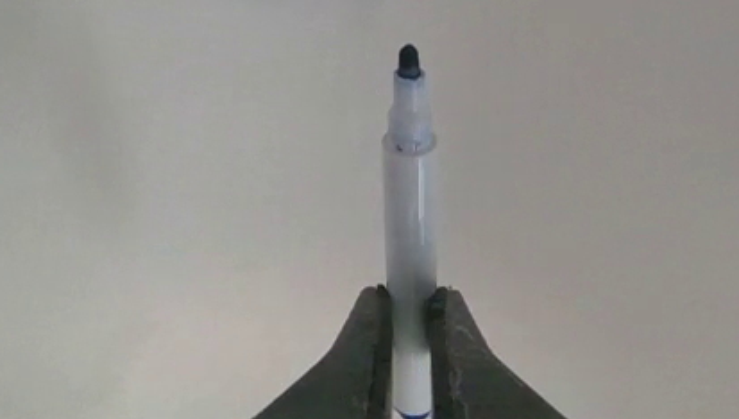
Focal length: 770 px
Could you check which is nearer to the camera, pixel [33, 88] or pixel [485, 104]?
Answer:
pixel [33, 88]
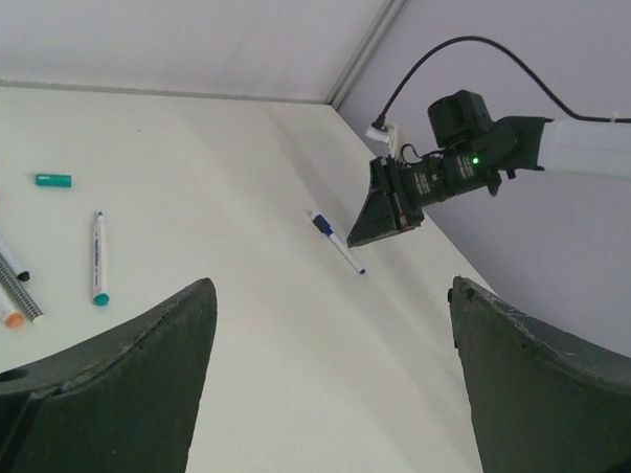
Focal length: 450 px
Could you check which is nearer to the camera, pixel [185, 397] or pixel [187, 155]?
Answer:
pixel [185, 397]
